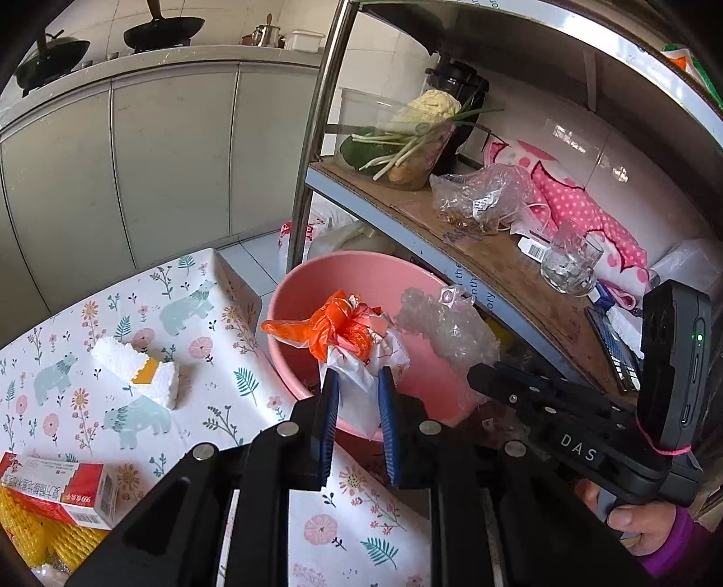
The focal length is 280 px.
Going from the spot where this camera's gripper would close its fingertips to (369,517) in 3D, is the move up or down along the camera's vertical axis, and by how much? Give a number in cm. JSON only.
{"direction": "down", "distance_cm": 10.1}

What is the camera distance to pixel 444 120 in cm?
36.6

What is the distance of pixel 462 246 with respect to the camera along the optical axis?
1.164 feet

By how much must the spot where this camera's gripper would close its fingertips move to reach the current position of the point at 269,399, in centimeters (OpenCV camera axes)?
(-6.5, 3.2, 5.5)

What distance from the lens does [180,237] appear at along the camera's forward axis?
818mm

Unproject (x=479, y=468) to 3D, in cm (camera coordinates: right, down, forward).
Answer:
(3.3, 4.5, 6.3)

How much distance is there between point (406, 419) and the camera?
8.3cm

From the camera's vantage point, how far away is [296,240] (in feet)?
2.01

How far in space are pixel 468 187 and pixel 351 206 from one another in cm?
19.8

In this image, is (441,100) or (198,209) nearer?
(441,100)

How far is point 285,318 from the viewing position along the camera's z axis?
257mm

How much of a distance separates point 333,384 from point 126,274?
1.02 meters

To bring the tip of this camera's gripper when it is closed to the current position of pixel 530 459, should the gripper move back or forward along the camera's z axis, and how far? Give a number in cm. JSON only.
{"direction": "back", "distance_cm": 7.2}

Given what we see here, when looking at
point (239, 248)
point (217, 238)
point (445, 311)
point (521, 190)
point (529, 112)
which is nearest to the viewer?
point (445, 311)

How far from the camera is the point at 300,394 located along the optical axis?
19.0cm

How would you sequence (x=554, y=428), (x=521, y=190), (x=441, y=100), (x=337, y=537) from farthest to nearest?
(x=441, y=100) > (x=521, y=190) > (x=337, y=537) > (x=554, y=428)

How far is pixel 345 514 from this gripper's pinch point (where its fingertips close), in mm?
101

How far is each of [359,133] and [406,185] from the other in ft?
0.40

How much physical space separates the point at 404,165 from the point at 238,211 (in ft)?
2.49

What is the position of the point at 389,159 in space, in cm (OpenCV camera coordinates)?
(4.9, -24.5, 41.5)

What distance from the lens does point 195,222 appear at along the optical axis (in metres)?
0.83

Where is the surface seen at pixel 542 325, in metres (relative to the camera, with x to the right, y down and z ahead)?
(0.229, 0.024, 0.293)

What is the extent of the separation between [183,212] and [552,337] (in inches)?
40.60

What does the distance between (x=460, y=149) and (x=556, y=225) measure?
0.33 meters

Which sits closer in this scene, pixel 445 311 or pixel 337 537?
pixel 337 537

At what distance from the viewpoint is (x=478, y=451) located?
0.07 meters

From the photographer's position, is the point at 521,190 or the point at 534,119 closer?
the point at 521,190
